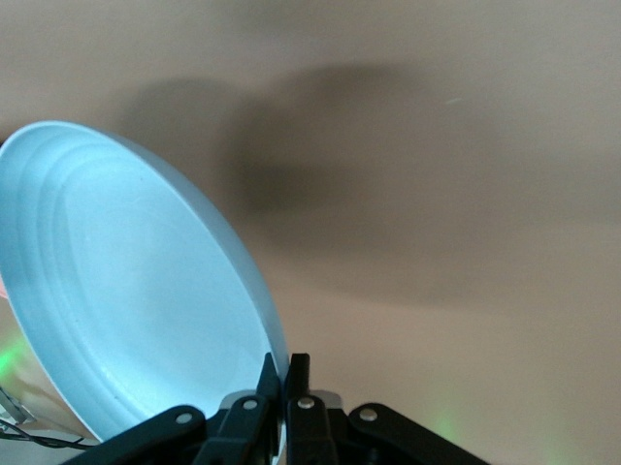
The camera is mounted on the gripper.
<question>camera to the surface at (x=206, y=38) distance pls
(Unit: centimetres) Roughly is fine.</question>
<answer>24</answer>
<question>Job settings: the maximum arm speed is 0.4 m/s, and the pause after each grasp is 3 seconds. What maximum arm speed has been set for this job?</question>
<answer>The maximum arm speed is set to 0.4 m/s.</answer>
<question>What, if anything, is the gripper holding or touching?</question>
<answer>The rim of a light blue plate.</answer>
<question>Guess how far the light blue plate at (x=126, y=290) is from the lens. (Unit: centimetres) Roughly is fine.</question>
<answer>20</answer>
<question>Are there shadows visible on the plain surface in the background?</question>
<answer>Yes, there are.</answer>
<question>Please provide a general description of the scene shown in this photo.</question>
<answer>A black gripper at the bottom of the view holds a light blue, round, shallow dish by its rim, tilted up on its side. Behind it is a plain beige surface with soft, dark shadows across it. Faint green patches of light appear near the lower left and lower right, and some dark cables are visible in the lower left corner.</answer>
